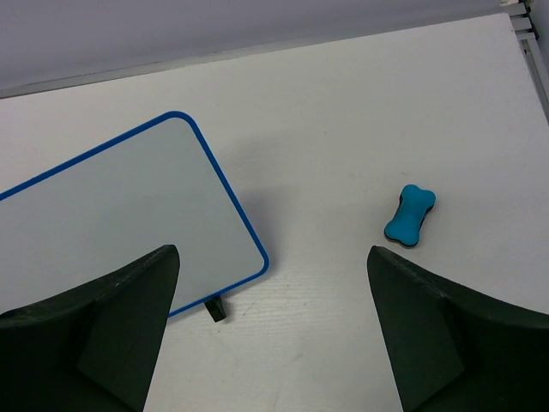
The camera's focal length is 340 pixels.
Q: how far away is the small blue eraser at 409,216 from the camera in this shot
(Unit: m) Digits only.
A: 0.390
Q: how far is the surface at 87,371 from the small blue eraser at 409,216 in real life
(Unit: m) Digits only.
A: 0.372
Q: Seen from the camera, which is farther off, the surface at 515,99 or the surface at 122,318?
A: surface at 515,99
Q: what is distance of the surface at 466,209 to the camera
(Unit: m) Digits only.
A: 0.401
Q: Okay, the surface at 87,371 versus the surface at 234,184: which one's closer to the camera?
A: surface at 87,371
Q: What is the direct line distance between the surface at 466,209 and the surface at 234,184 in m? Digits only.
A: 0.298
